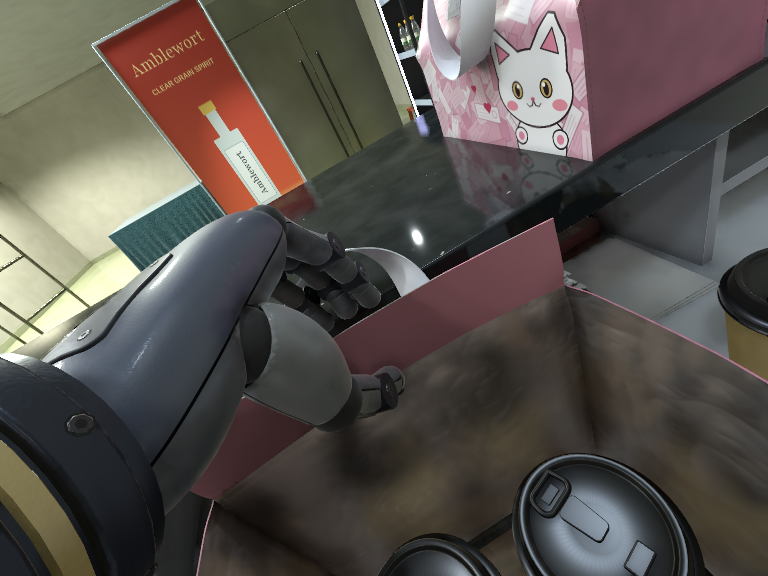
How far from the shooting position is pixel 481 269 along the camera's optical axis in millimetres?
184

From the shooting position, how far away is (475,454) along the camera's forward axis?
0.850 feet

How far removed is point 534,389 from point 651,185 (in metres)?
0.35

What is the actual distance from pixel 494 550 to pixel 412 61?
11.949 feet

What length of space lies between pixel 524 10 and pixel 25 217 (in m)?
10.11

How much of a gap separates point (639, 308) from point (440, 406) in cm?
33.5

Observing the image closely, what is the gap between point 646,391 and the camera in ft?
0.63

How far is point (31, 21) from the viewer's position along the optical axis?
4.09 meters

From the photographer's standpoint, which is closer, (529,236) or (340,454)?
(529,236)

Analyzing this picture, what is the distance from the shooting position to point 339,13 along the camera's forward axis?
10.329 ft

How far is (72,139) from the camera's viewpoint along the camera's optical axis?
6991 mm

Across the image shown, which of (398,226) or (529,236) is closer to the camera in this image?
(529,236)

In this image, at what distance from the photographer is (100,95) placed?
22.395 ft

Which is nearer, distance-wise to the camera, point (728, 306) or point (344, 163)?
point (728, 306)

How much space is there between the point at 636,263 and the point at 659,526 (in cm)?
38.1

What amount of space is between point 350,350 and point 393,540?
0.19 metres

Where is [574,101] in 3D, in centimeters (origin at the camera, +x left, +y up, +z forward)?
(-13.6, 13.3, 24.5)

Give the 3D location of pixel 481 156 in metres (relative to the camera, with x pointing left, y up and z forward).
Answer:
(-0.100, 0.135, 0.354)

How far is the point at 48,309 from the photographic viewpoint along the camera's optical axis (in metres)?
6.29

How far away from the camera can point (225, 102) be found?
3.16 meters

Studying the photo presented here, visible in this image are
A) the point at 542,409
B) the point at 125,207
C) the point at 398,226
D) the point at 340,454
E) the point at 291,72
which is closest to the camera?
the point at 340,454

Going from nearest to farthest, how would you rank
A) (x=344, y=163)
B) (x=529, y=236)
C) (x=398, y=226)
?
(x=529, y=236) < (x=398, y=226) < (x=344, y=163)

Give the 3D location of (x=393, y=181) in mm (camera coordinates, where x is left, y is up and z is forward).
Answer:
(-11, 127, 410)
